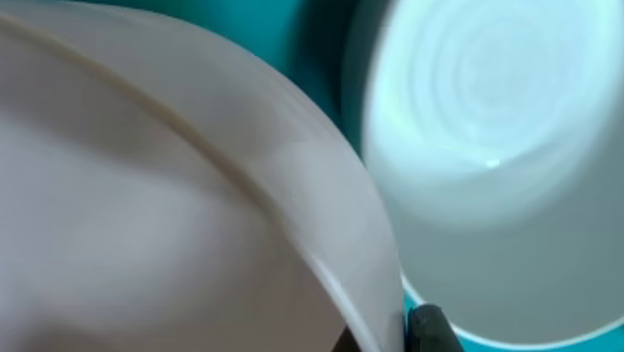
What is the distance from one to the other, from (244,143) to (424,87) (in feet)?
0.297

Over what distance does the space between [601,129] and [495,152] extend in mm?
37

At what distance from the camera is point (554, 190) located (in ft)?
0.556

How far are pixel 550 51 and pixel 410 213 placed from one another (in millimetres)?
63

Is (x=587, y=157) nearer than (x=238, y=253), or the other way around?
(x=238, y=253)

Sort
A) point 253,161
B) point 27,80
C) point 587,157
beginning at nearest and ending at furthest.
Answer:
1. point 253,161
2. point 27,80
3. point 587,157

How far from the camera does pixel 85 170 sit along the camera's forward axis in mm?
131

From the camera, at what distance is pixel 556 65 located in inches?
6.39

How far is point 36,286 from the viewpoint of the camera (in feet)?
0.459

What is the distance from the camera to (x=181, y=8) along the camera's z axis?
13.3 cm

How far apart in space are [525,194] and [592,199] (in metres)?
0.020

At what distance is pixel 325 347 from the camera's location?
0.129m

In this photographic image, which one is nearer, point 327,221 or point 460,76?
point 327,221

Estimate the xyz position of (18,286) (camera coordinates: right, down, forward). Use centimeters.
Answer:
(-6.2, 2.3, 13.9)

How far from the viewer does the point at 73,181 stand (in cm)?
13.2

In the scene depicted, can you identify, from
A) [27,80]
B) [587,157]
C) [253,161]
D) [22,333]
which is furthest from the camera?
[587,157]

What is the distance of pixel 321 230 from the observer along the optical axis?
7.4cm

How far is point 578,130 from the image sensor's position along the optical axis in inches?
6.73

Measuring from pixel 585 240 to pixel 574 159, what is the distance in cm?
2.6

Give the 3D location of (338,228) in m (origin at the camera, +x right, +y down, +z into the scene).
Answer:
(0.004, 0.007, 0.079)

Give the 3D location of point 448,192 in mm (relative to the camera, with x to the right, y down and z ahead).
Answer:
(39, 5, 165)

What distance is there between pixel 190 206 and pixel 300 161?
59mm

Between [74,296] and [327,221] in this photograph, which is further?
[74,296]
